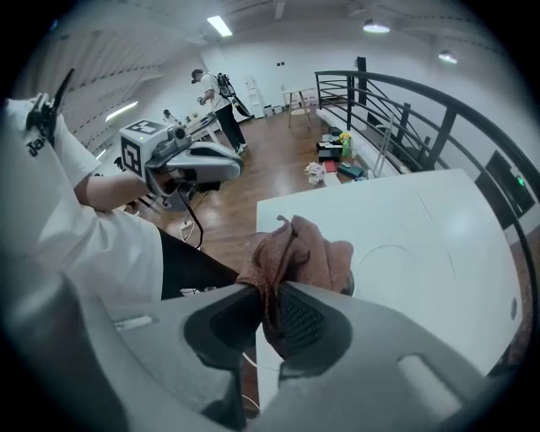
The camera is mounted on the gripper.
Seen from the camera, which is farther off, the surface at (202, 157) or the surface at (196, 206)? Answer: The surface at (196, 206).
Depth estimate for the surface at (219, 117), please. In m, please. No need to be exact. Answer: Roughly 1.6m.
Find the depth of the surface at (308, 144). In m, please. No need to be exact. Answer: Roughly 1.8m.
